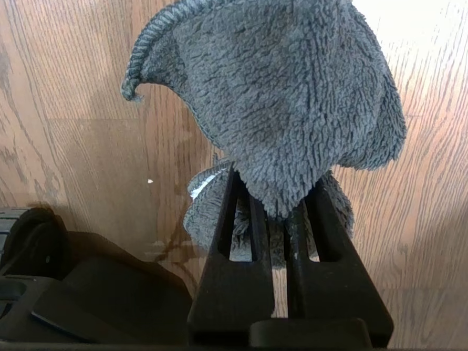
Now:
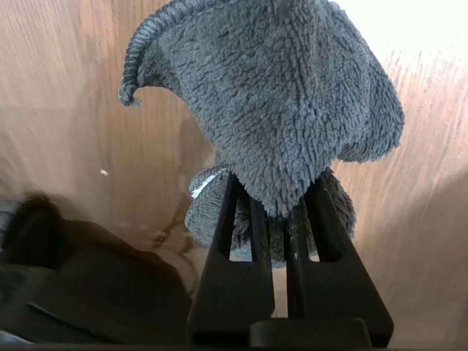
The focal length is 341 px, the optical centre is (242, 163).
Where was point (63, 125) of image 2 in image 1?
[112, 135]
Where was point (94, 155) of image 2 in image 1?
[141, 164]
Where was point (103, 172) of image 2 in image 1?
[150, 181]
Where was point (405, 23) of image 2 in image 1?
[459, 16]
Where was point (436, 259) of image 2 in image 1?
out of view
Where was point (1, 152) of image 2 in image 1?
[49, 164]
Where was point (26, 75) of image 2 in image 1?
[77, 86]
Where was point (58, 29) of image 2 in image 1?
[110, 39]
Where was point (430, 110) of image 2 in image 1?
out of view
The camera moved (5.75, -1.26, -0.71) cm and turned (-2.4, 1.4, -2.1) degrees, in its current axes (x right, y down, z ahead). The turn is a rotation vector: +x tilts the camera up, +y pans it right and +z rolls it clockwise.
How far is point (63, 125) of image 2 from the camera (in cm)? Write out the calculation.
Same point in image 1: (112, 135)
Lens distortion: small
Corrected for the turn = (112, 135) rotated by (2.4, -1.4, 2.1) degrees = (103, 115)
Disparity in x = 103 - 63 = 40 px
Pixels from centre = 103 - 242 = -139 px
Depth = (focal length · move right - pixels from centre · move ahead) / disparity = (341 · 5.75 - (-139) · (-0.71)) / 40 = (1960.75 - 98.69) / 40 = 1862.06 / 40 = 46.6 cm
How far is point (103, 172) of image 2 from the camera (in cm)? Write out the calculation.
Same point in image 1: (150, 181)
Lens distortion: small
Corrected for the turn = (150, 181) rotated by (2.4, -1.4, 2.1) degrees = (141, 163)
Disparity in x = 141 - 103 = 38 px
Pixels from centre = 141 - 242 = -101 px
Depth = (focal length · move right - pixels from centre · move ahead) / disparity = (341 · 5.75 - (-101) · (-0.71)) / 38 = (1960.75 - 71.71) / 38 = 1889.04 / 38 = 49.7 cm
